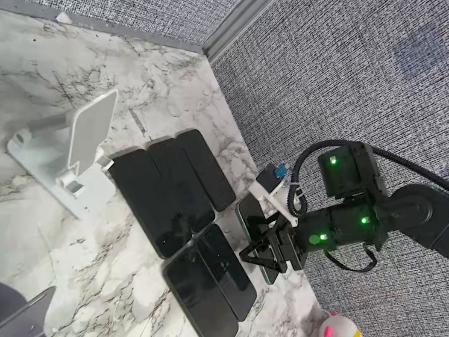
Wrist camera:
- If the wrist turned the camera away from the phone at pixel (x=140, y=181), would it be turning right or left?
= right
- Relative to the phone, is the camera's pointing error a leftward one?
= no
